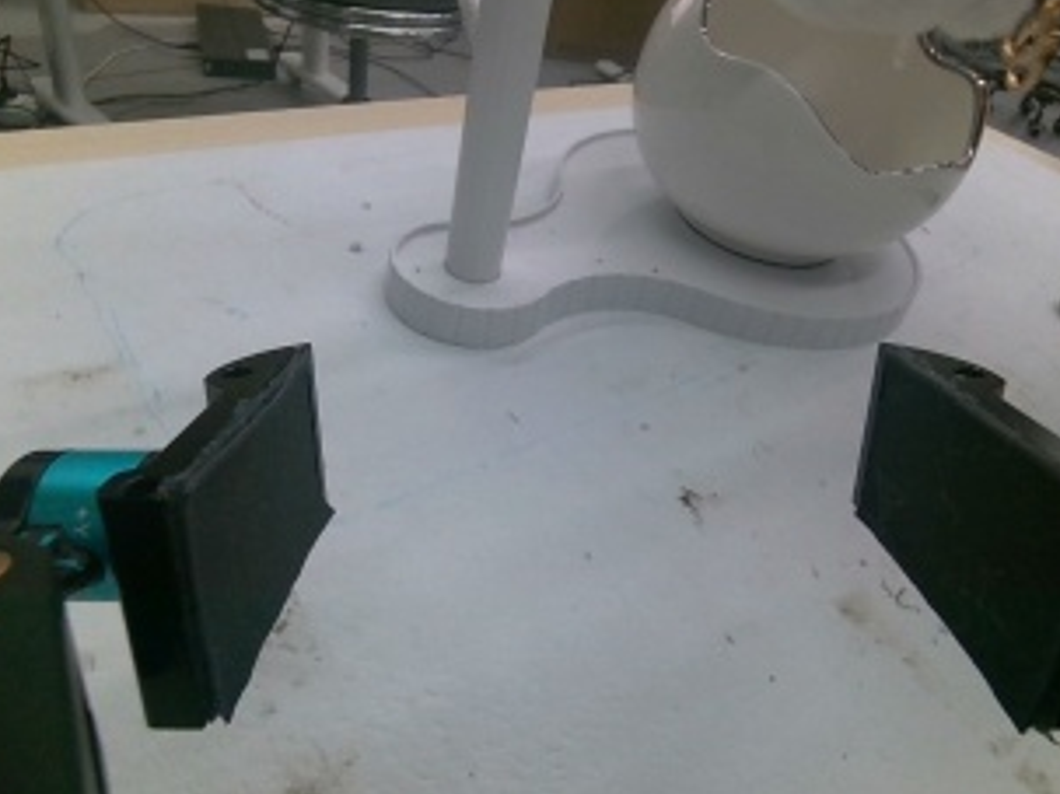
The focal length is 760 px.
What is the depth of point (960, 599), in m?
0.085
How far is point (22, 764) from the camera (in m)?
0.045
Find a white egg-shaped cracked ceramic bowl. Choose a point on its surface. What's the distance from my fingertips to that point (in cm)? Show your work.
Where the fingertips would meet: at (590, 435), depth ≈ 11.4 cm
White egg-shaped cracked ceramic bowl: at (813, 138), depth ≈ 25.5 cm
Ahead = object depth - fingertip depth = 25.5 - 11.4 = 14.1 cm
Right of the fingertips ≈ 8.7 cm
Down from the fingertips ≈ -9.1 cm
Straight-line distance = sqrt(ahead^2 + right^2 + down^2) = sqrt(14.1^2 + 8.7^2 + (-9.1)^2) = 18.9 cm
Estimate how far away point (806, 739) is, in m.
0.172
